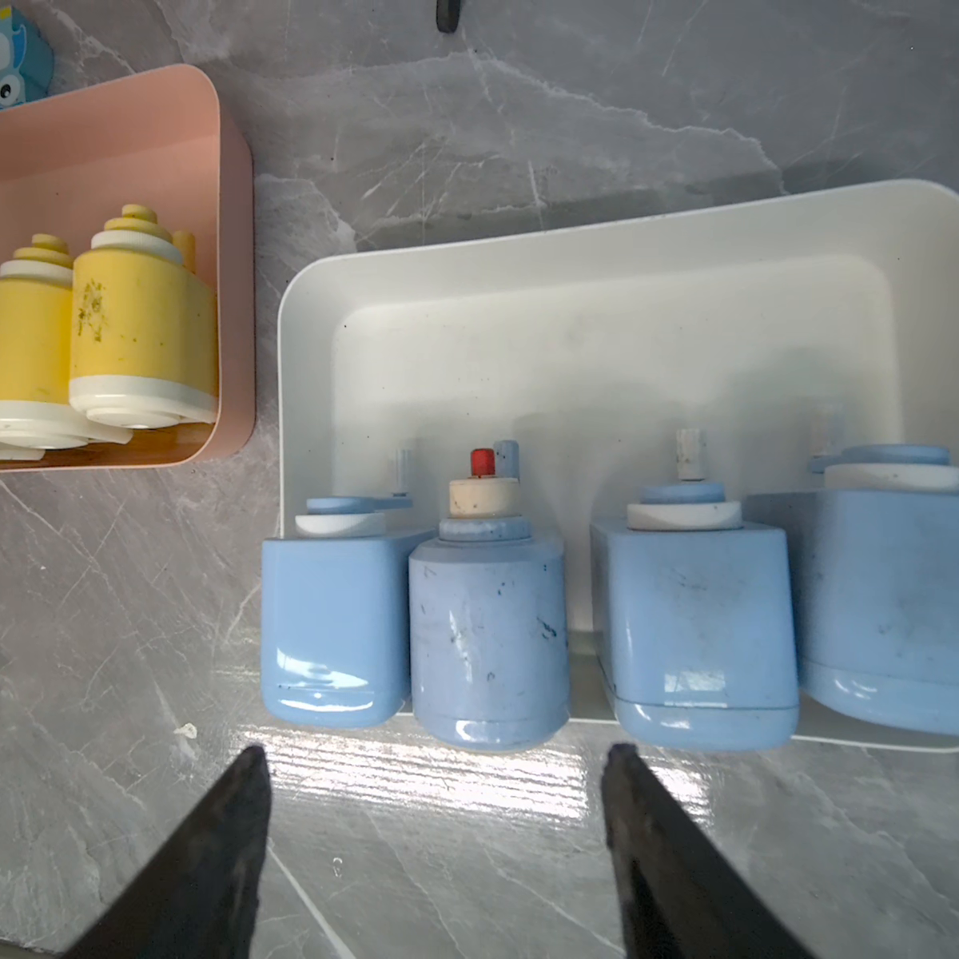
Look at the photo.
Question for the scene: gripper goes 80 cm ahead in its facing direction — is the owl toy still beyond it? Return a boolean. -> False
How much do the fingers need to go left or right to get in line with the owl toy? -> 26.0 cm to the left
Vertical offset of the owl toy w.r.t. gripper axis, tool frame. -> 14.9 cm up
